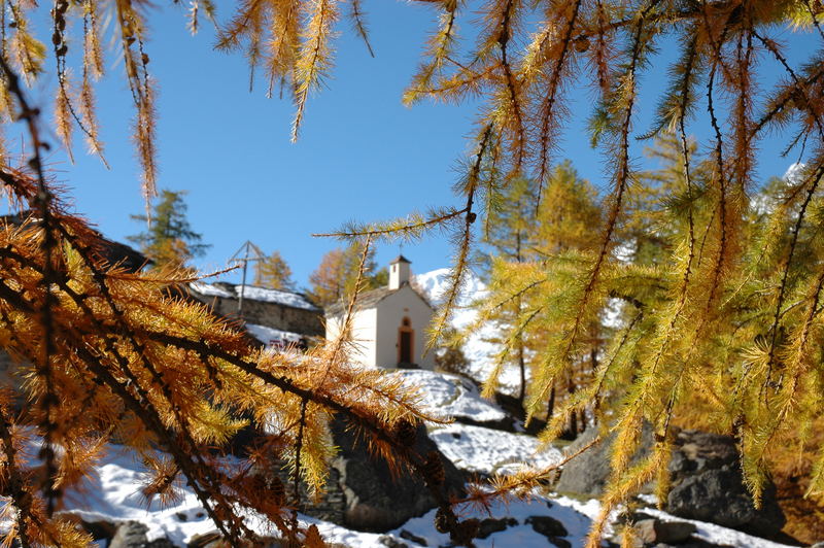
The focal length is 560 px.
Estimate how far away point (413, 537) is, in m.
5.469
